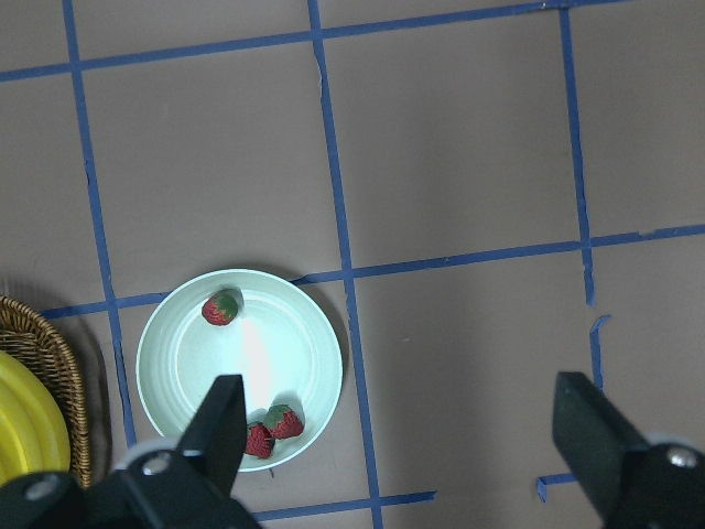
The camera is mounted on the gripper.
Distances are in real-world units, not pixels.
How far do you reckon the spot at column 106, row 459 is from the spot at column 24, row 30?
43.0 cm
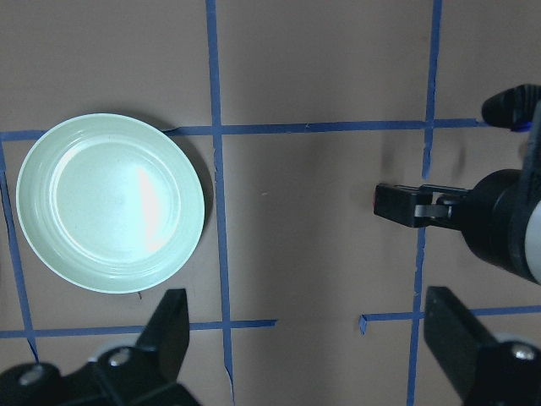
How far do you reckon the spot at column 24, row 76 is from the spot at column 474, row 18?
48.1 cm
